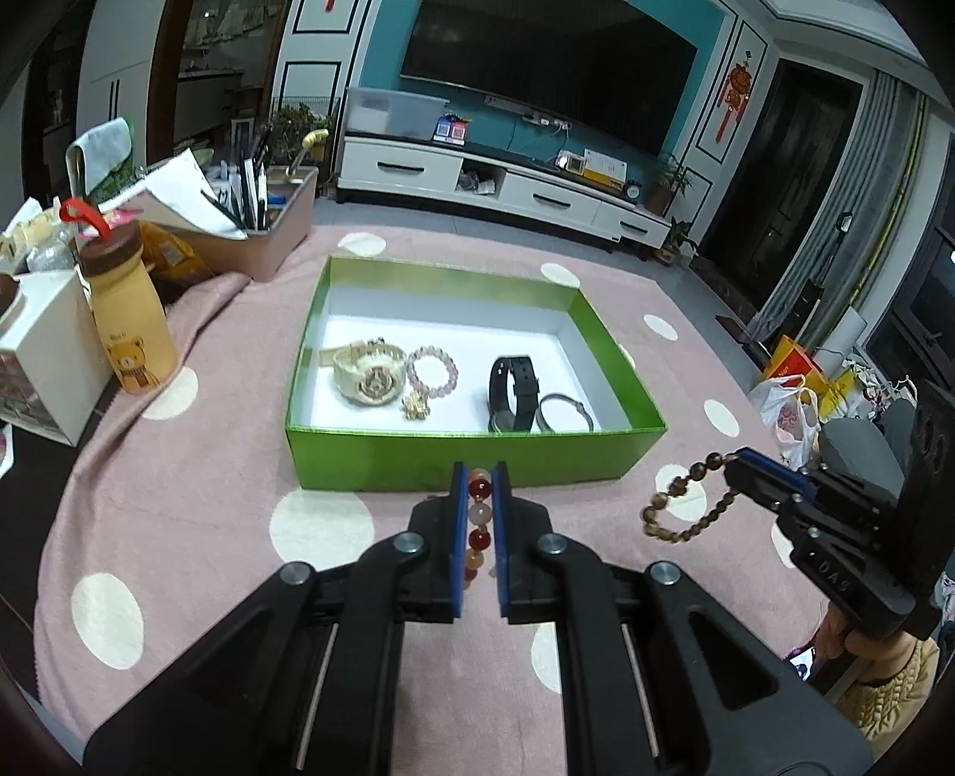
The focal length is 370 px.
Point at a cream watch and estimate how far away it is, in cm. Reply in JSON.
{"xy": [369, 370], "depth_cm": 27.4}
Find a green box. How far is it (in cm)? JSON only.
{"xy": [333, 459], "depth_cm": 20.6}
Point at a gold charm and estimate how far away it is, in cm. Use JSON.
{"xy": [416, 407], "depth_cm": 29.7}
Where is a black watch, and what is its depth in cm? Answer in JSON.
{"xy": [518, 365], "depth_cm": 28.8}
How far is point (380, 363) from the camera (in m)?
0.278
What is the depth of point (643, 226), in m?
2.023
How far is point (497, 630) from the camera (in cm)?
19.5
